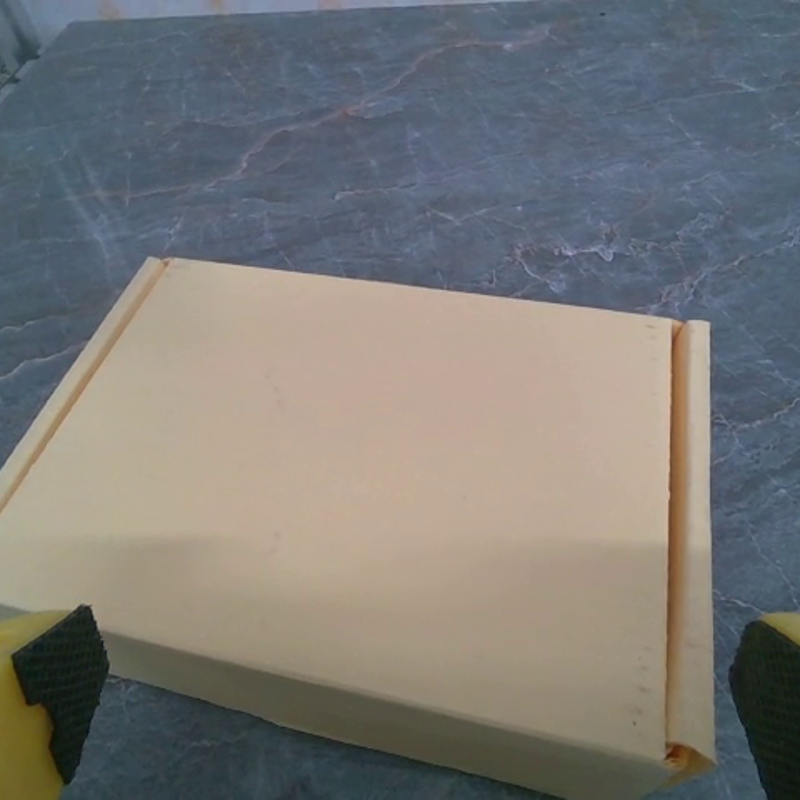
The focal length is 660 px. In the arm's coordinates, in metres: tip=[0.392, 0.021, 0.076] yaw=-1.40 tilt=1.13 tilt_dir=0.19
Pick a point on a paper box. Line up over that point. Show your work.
Paper box: at (374, 515)
Where the gripper would land: (426, 691)
Offset right in the image ≈ -0.010 m
Offset up in the image ≈ 0.034 m
Image right, in the arm's axes = (cos(yaw), sin(yaw)) = (cos(-1.40), sin(-1.40)) = (0.170, -0.985)
Image up, in the arm's axes = (-sin(yaw), cos(yaw)) = (0.985, 0.170)
Move = offset right * image right + offset up * image up = -0.010 * (0.170, -0.985) + 0.034 * (0.985, 0.170) = (0.032, 0.016) m
New position = tip + move = (0.392, 0.021) + (0.032, 0.016) = (0.424, 0.037) m
Distance to move = sqrt(0.032^2 + 0.016^2) = 0.036 m
Lined up before the move (within 0.02 m)? 0.036 >= 0.02, so no
